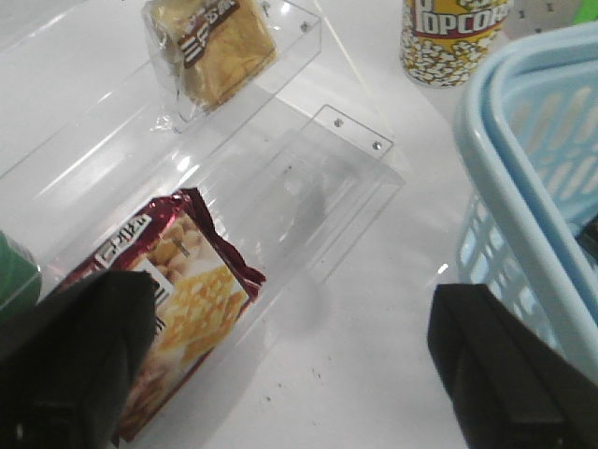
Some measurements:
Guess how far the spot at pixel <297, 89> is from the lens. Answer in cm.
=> It's roughly 49.4 cm from the lens.
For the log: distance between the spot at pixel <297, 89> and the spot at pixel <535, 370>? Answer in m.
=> Just about 0.445 m.
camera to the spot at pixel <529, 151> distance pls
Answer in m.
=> I'd say 0.306 m.
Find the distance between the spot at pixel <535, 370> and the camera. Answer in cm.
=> Estimated at 7.8 cm.
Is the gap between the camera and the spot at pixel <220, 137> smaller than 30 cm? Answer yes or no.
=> No.
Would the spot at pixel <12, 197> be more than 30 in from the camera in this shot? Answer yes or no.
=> No.
